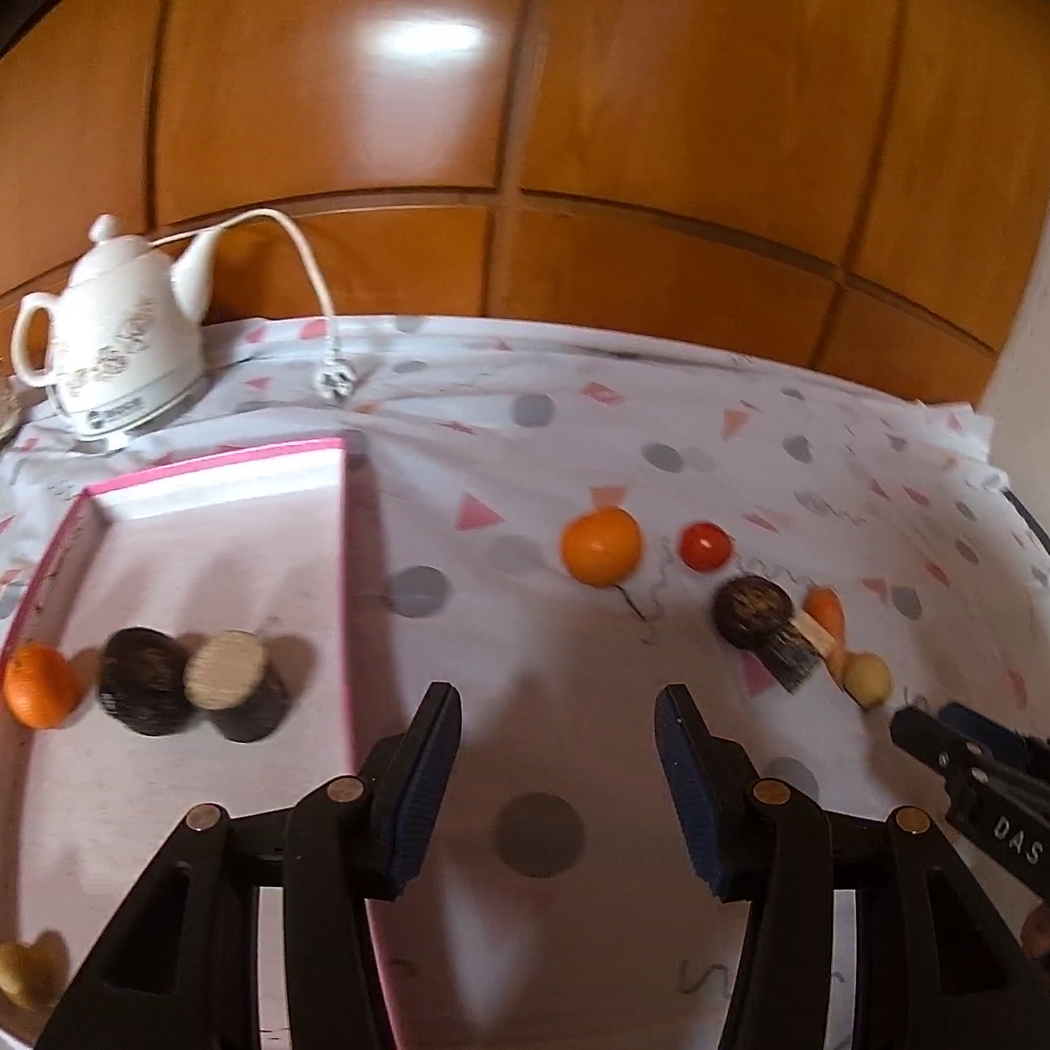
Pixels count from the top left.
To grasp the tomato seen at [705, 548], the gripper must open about 0.029 meters.
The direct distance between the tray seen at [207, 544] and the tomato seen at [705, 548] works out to 0.270 meters.
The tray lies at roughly 0.219 meters from the camera.
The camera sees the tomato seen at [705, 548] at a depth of 0.258 meters.
